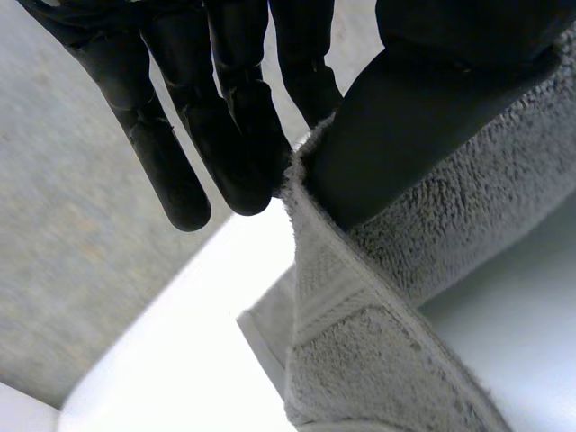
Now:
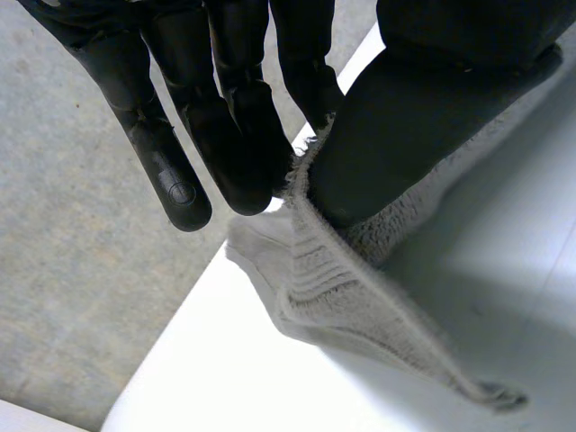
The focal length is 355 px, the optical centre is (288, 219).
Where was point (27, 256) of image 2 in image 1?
[20, 246]
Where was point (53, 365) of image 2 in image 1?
[27, 345]
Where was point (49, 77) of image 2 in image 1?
[65, 92]
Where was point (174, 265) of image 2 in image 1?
[150, 268]
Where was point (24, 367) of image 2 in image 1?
[1, 344]
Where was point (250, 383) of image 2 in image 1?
[211, 380]
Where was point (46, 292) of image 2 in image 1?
[32, 279]
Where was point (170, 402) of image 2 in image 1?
[137, 388]
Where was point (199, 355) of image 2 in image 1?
[167, 351]
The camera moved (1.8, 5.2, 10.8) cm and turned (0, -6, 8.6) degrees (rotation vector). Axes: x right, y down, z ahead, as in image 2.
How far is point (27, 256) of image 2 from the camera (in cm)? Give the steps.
In image 1: (20, 246)
Lens distortion: small
With the camera's turn undone = (20, 246) rotated by (0, 6, -8.6) degrees = (81, 279)
Disparity in x = 81 - 27 = 54 px
Pixels from centre = 81 - 288 = -207 px
Depth = (focal length · move right - pixels from centre · move ahead) / disparity = (355 · 1.8 - (-207) · 10.8) / 54 = (639 - (-2235.6)) / 54 = 2874.6 / 54 = 53.2 cm
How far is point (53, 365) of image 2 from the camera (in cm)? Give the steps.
In image 1: (27, 345)
Lens distortion: small
With the camera's turn undone = (27, 345) rotated by (0, 6, -8.6) degrees = (100, 369)
Disparity in x = 100 - 53 = 47 px
Pixels from centre = 100 - 288 = -188 px
Depth = (focal length · move right - pixels from centre · move ahead) / disparity = (355 · 1.8 - (-188) · 10.8) / 47 = (639 - (-2030.4)) / 47 = 2669.4 / 47 = 56.8 cm
